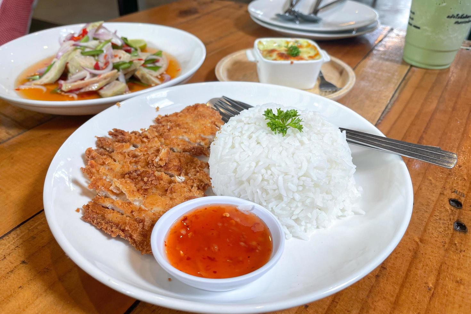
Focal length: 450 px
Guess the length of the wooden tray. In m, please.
0.15 metres
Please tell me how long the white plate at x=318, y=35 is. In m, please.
0.16 metres
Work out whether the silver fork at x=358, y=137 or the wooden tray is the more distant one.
the wooden tray
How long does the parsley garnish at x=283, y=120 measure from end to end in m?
0.03 metres
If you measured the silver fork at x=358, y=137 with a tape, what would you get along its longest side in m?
0.19 metres
